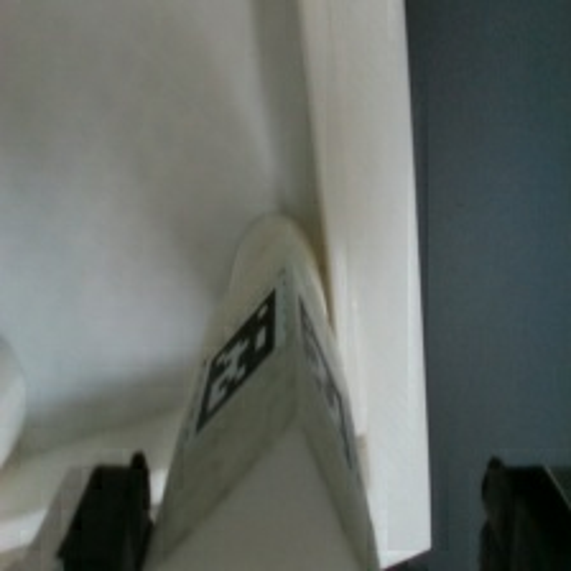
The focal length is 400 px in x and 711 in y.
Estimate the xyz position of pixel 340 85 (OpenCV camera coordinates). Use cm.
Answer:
(1.5, -3.2, 11.7)

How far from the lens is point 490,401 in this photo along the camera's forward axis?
16.8cm

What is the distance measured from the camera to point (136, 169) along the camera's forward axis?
0.481 ft

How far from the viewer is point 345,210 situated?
0.124 metres

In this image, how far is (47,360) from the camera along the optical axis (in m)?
0.159

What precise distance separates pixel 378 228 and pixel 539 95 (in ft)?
0.237

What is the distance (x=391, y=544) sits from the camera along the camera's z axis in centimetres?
14.6

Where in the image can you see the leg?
(268,383)

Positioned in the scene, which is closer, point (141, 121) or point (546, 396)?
point (141, 121)

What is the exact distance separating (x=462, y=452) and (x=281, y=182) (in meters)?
0.102

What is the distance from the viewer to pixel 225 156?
0.481 ft

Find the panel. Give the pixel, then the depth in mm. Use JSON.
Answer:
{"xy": [128, 179], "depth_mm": 147}

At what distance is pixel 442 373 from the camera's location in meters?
0.166

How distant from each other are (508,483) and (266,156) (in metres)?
0.098

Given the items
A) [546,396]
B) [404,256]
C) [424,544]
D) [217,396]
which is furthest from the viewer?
[546,396]

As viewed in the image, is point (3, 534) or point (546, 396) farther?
point (546, 396)

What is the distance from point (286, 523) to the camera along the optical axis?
6.5 centimetres

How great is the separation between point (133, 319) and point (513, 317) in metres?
0.150

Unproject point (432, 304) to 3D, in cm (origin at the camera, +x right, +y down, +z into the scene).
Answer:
(5.7, 0.5, 16.0)
